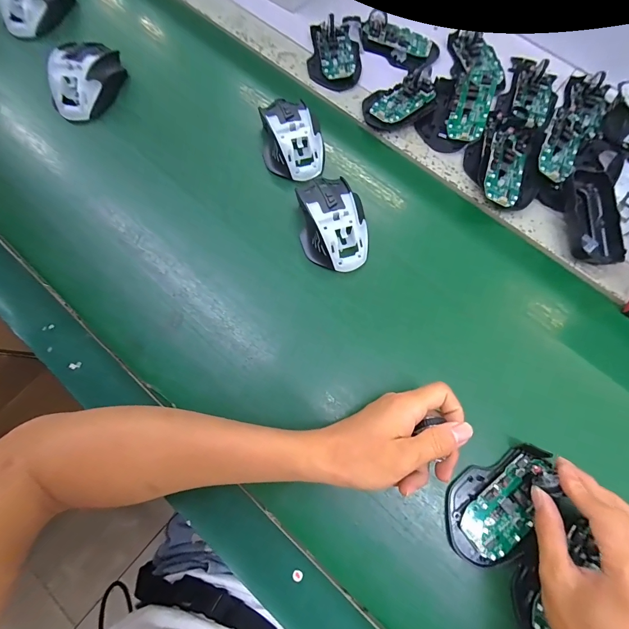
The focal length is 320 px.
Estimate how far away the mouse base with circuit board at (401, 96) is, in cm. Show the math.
Edge pixels: (365, 122), (434, 85)
True size ≈ 10.3 cm
Size in pixels = √((434 − 365)² + (122 − 85)²) = 78 px
Depth = focal length × true size / size in pixels = 320 × 10.3 / 78 = 42.3 cm
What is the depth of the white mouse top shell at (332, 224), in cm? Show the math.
Edge pixels: (340, 177), (340, 272)
True size ≈ 10.6 cm
Size in pixels = 272 − 177 = 95 px
Depth = focal length × true size / size in pixels = 320 × 10.6 / 95 = 35.7 cm
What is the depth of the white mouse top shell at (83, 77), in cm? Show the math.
Edge pixels: (47, 77), (128, 77)
True size ≈ 10.3 cm
Size in pixels = 128 − 47 = 81 px
Depth = focal length × true size / size in pixels = 320 × 10.3 / 81 = 40.7 cm
